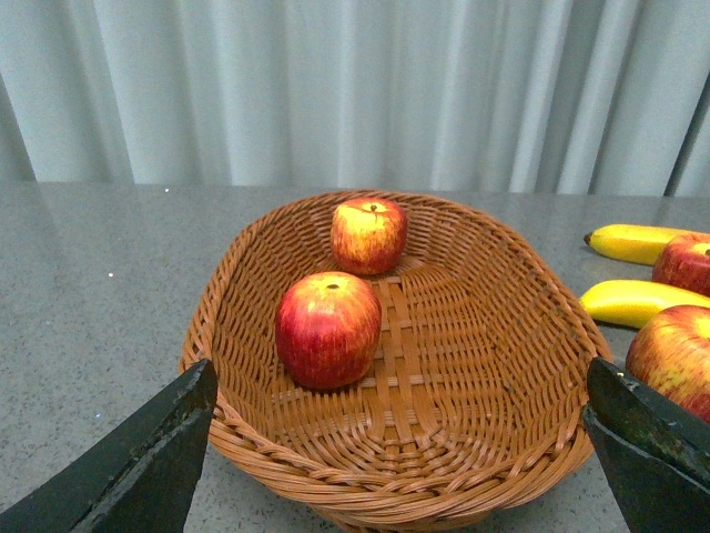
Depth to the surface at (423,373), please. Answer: Around 0.30 meters.
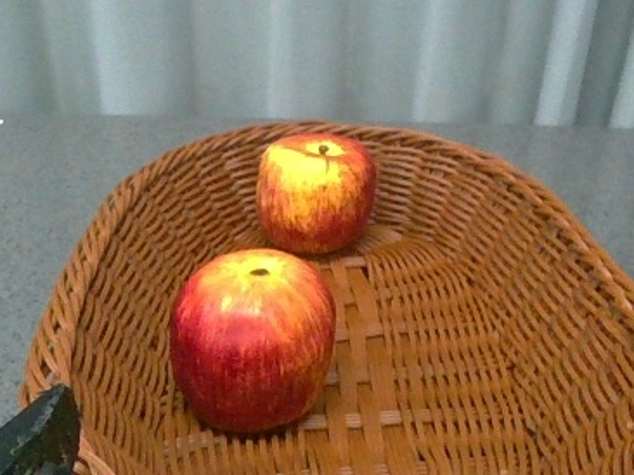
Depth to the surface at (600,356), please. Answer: Around 0.28 meters.
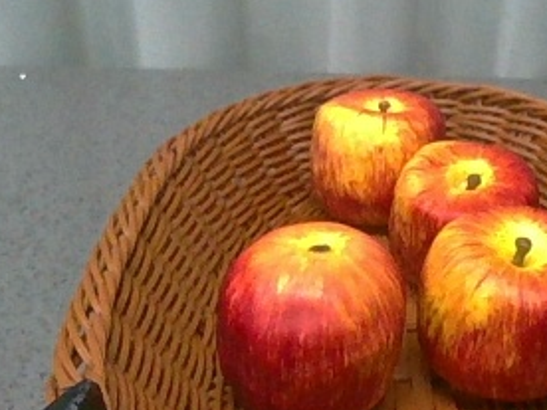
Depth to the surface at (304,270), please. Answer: Around 0.26 meters.
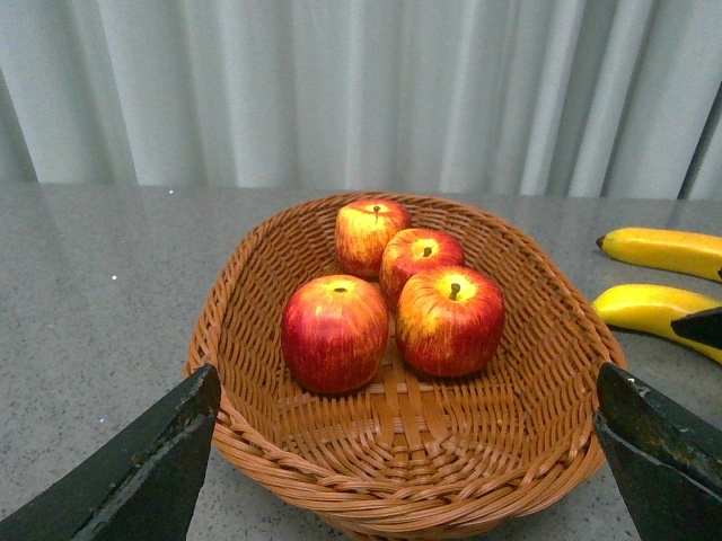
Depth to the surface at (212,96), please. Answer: Around 0.64 meters.
